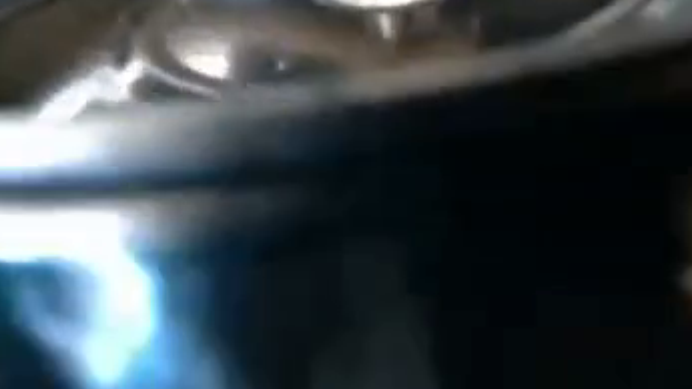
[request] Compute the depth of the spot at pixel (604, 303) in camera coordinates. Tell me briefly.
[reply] Measured from the camera, the spot at pixel (604, 303) is 0.040 m away.
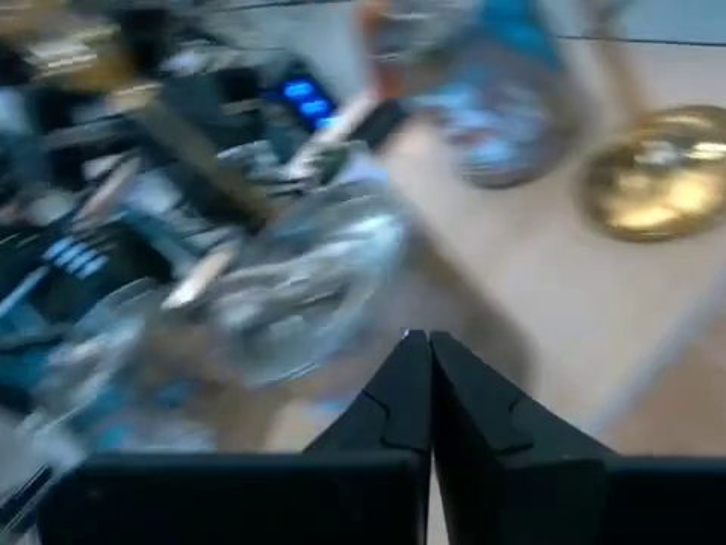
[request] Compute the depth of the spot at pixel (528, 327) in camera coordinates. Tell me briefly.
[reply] Measured from the camera, the spot at pixel (528, 327) is 0.188 m away.
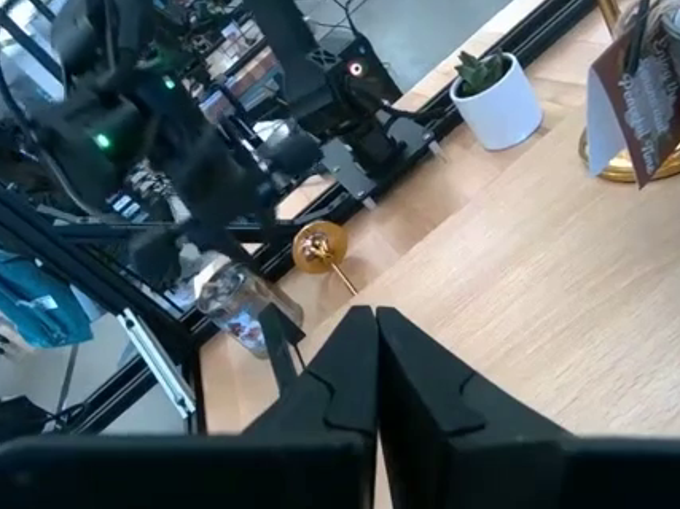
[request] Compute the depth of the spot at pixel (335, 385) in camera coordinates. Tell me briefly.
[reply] Measured from the camera, the spot at pixel (335, 385) is 0.070 m away.
